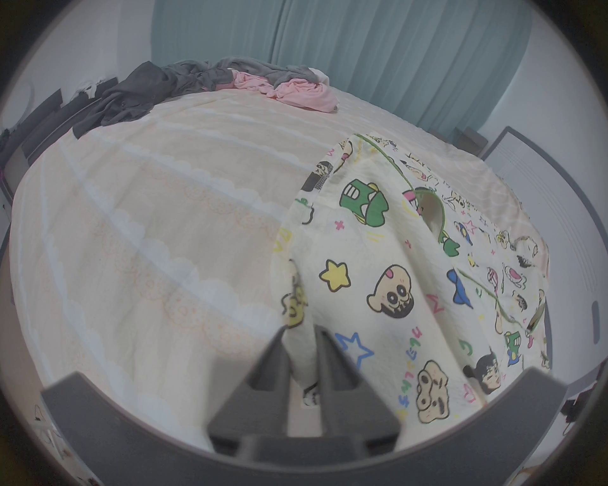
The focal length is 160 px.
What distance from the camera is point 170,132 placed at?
166mm

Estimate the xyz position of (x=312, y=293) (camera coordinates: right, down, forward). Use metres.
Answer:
(0.005, 0.030, 0.096)

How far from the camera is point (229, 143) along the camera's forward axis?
0.169 m

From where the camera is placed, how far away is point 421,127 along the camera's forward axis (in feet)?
3.328

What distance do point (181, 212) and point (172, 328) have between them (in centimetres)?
8.3

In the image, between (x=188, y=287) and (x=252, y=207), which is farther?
(x=252, y=207)

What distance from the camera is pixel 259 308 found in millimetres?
84

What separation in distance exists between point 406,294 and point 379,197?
8.5 cm

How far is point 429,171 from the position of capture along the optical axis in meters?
0.281

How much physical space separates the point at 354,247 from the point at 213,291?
0.315ft

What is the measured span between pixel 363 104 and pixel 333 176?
0.845 meters

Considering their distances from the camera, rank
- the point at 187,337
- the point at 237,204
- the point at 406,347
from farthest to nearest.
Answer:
the point at 237,204 > the point at 406,347 > the point at 187,337

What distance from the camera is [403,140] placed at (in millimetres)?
381

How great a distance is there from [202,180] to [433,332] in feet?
0.756

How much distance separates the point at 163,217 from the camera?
3.98 inches

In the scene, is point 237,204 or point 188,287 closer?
point 188,287

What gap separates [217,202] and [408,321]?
167mm

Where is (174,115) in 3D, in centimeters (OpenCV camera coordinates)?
(-23.3, -23.3, 20.1)

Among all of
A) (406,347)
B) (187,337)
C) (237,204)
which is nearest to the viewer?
(187,337)

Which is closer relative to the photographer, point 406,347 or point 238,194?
point 406,347

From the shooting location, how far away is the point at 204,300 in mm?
79

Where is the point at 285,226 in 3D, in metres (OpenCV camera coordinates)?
(-0.013, -0.012, 0.115)

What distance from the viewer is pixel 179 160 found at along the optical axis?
0.137 metres
